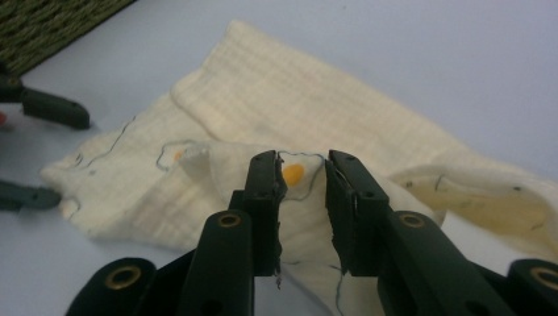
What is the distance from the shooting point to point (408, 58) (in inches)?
7.87

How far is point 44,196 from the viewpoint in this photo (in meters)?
0.176

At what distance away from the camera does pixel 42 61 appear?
26.3 cm

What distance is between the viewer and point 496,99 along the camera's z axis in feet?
0.573

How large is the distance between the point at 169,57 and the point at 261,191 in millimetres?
205

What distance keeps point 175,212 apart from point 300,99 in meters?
0.107

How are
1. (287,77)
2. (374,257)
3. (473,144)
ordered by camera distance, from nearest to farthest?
(374,257), (473,144), (287,77)

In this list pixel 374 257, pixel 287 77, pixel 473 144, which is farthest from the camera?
pixel 287 77

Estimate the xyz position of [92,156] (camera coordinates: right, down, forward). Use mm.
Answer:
(-131, -1, 201)

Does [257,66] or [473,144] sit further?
[257,66]

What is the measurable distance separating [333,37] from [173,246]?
186 mm

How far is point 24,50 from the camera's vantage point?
0.250 meters

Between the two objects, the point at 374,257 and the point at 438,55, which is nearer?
the point at 374,257

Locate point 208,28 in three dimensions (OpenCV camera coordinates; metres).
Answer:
(-0.061, -0.113, 0.249)

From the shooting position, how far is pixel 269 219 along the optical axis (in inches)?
3.02

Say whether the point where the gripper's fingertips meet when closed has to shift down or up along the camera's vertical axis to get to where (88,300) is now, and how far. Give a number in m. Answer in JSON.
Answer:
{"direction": "down", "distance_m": 0.019}

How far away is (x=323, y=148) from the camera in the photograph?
17.3 centimetres

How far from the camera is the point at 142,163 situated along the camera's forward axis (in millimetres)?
191

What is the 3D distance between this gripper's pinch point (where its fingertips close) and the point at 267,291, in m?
0.072

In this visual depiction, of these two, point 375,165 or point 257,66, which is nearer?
point 375,165

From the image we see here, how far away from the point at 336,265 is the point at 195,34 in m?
0.220

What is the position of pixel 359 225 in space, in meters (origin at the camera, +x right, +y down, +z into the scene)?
(0.021, 0.018, 0.075)

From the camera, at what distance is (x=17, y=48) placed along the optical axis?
24.6cm

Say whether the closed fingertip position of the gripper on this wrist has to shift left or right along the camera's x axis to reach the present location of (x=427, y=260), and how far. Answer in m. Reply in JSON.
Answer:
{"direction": "right", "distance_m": 0.021}

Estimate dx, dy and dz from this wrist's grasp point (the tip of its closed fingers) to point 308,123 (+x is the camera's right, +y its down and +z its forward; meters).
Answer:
(0.011, -0.029, 0.072)

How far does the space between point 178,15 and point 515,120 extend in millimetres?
275
